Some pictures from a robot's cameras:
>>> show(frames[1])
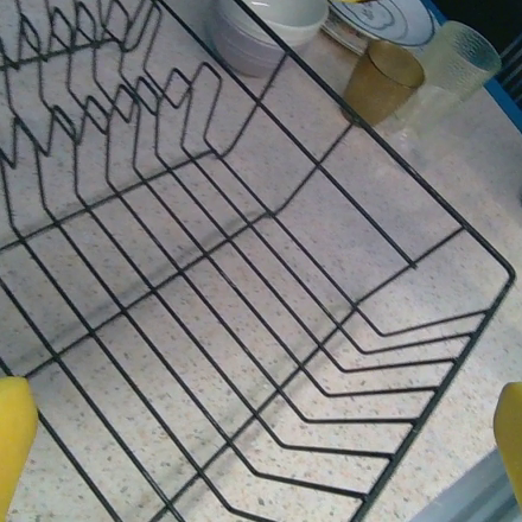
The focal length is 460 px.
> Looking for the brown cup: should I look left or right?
Right.
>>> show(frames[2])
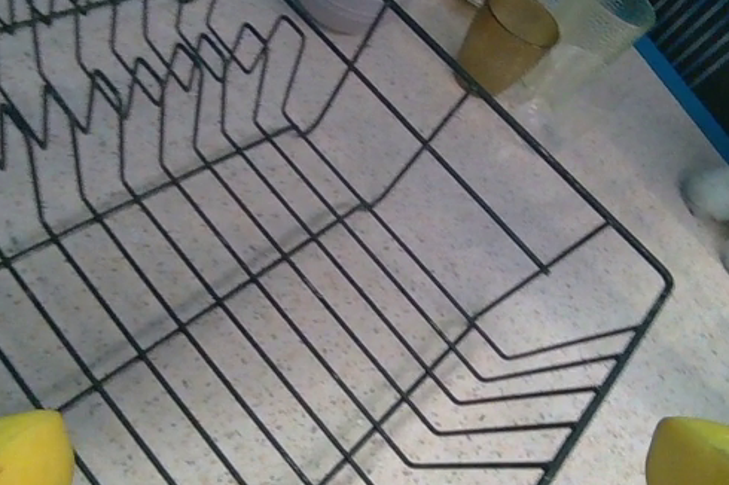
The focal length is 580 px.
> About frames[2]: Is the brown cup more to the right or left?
Right.
